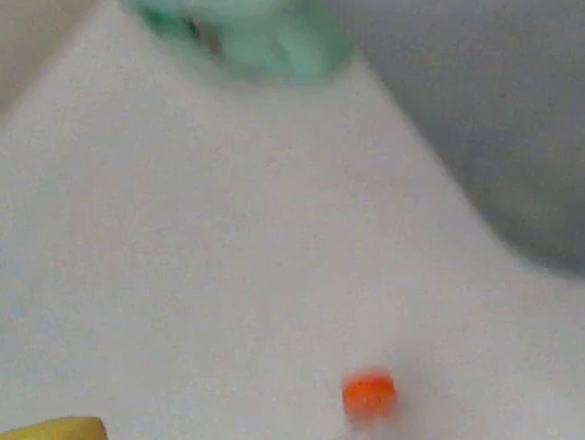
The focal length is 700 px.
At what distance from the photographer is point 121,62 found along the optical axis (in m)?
0.712

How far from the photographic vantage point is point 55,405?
54.3 centimetres

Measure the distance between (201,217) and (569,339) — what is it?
299 mm

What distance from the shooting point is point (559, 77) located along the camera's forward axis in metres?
0.214

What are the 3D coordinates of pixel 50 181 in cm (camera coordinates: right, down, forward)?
(-22.0, -3.5, 67.4)

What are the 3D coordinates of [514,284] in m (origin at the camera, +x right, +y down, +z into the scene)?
(0.135, 0.040, 0.412)

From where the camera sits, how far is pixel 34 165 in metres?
0.698

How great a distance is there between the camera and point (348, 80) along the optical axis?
0.557m

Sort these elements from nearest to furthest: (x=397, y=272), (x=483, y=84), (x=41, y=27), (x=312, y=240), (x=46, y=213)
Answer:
(x=483, y=84) → (x=397, y=272) → (x=312, y=240) → (x=46, y=213) → (x=41, y=27)

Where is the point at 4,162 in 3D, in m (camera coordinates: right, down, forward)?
(-0.279, -0.057, 0.723)

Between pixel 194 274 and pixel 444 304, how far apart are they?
0.659ft

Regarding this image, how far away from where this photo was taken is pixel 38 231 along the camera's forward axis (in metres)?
0.649

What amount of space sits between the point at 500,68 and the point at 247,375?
12.44 inches

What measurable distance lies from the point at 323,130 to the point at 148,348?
0.208m

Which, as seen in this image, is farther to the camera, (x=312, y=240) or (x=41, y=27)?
(x=41, y=27)

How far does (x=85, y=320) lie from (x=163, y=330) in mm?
79

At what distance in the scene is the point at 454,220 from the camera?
1.481ft

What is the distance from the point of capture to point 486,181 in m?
0.328

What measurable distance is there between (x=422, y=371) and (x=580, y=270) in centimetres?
11.1

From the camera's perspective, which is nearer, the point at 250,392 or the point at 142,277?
the point at 250,392

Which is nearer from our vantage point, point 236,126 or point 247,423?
point 247,423

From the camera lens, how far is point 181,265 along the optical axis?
1.802 ft

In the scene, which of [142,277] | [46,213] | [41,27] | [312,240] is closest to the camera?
[312,240]
